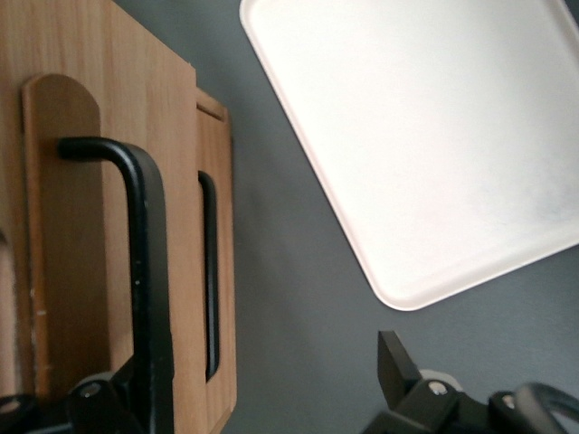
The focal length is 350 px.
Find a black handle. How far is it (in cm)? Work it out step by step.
Position in the image: (208, 185)
Edge pixels: (207, 173), (214, 372)
Span in pixels = √((214 - 207)² + (372 - 173)²) = 199 px
Real span ≈ 15.9 cm
Depth = focal length × real span / span in pixels = 350 × 15.9 / 199 = 28.0 cm
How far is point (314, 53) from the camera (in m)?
0.368
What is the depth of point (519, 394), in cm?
9.1
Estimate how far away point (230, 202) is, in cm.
39.4
